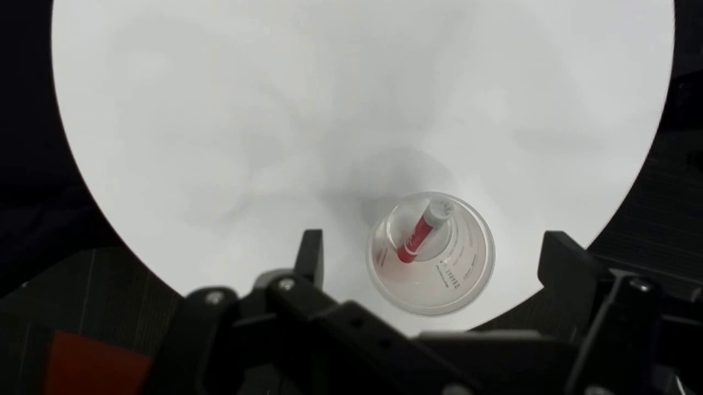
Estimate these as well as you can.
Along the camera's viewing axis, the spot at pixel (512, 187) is 15.4 in out.
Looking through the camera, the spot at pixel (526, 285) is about 15.8 in away.
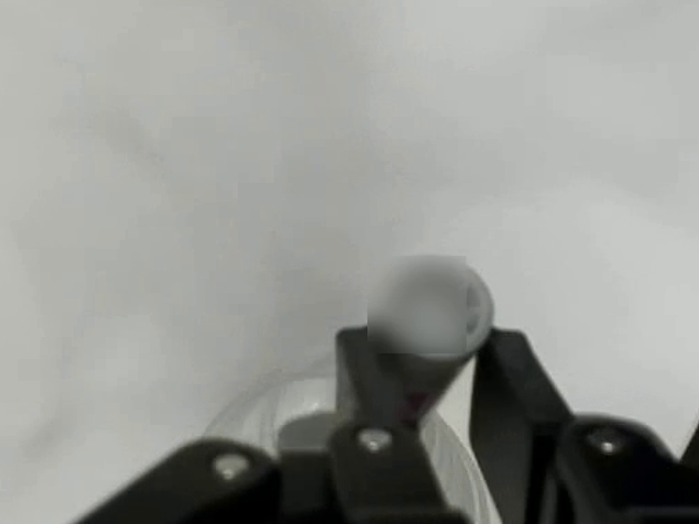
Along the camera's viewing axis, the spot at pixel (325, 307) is 15.9 in out.
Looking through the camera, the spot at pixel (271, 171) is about 15.7 in away.
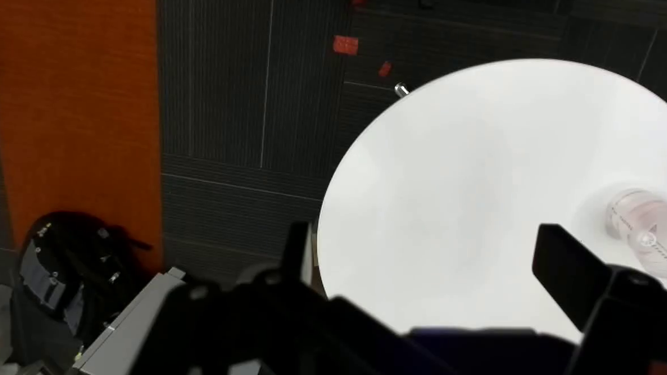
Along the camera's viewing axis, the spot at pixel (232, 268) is 61.0 in out.
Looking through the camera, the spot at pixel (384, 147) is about 23.9 in away.
